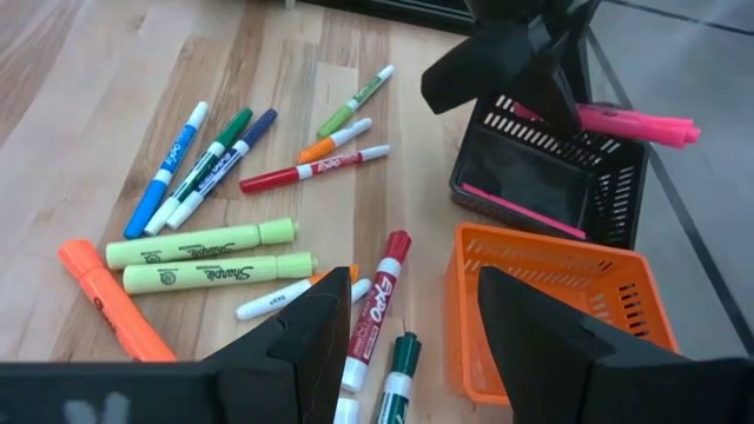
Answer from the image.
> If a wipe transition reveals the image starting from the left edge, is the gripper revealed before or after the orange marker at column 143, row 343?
after
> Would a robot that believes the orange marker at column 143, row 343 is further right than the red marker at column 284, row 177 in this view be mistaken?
yes
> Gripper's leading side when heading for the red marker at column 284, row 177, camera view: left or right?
left
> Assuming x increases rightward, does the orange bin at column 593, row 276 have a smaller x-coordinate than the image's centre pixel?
no
